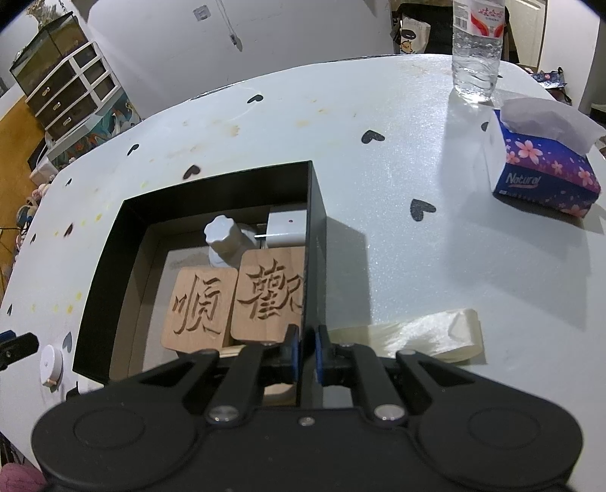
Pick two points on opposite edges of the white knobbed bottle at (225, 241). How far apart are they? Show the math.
Real span: about 4.1 cm
Edges: (208, 245), (254, 236)
Apparent span = sqrt((254 - 208)^2 + (245 - 236)^2) = 47 px
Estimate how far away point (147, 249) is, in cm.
27.0
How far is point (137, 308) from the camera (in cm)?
24.8
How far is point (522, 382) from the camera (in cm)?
15.1
